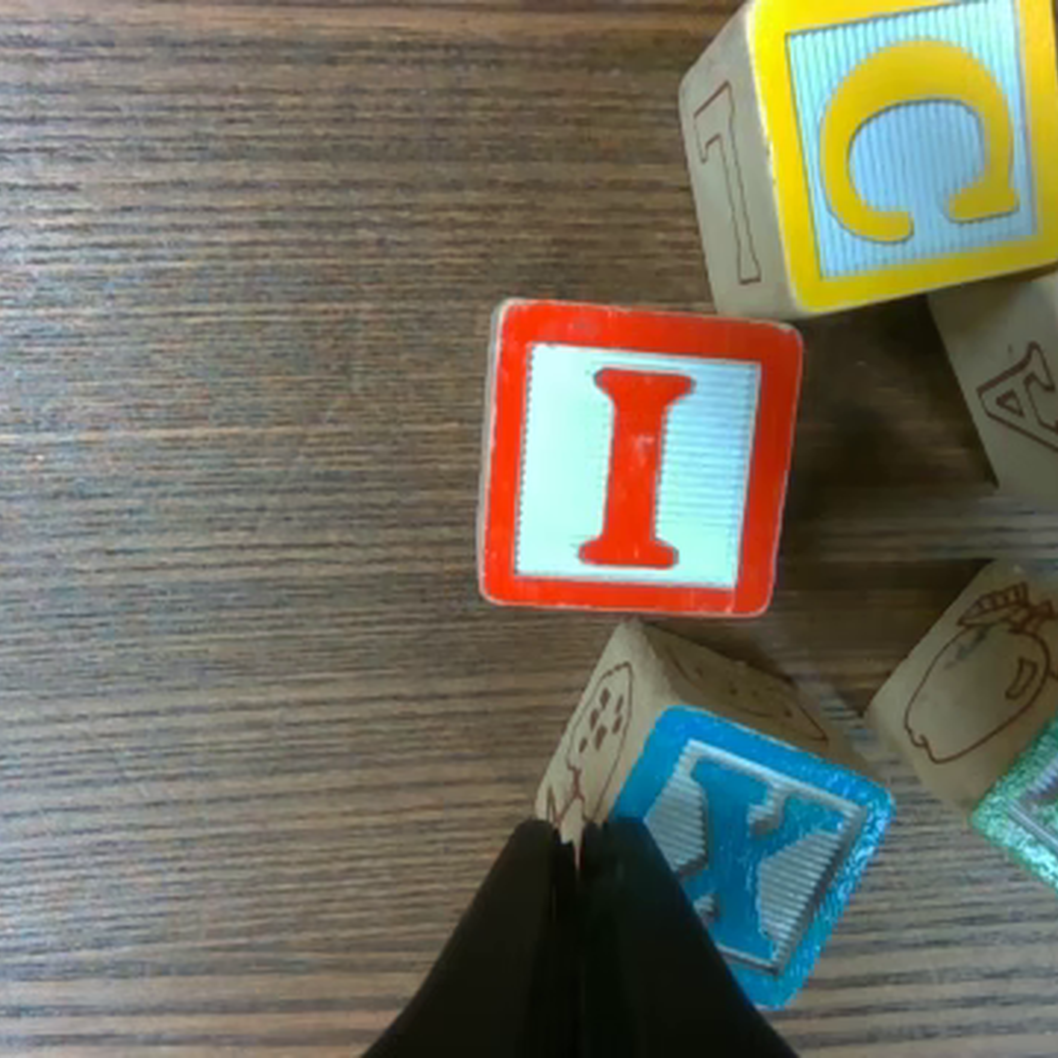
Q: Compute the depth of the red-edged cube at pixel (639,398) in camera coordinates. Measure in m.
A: 0.092 meters
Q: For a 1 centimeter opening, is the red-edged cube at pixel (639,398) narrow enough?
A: no
